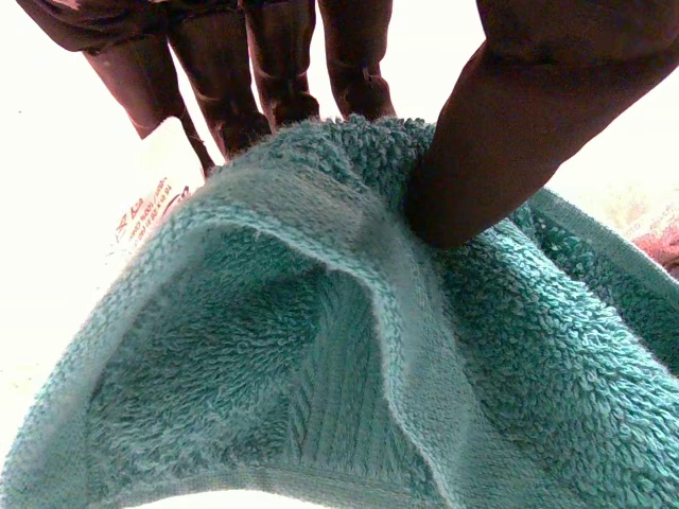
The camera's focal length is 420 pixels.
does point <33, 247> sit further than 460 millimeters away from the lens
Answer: yes
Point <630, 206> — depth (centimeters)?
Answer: around 126.5 centimeters
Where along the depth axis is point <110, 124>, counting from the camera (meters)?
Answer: around 0.692 meters
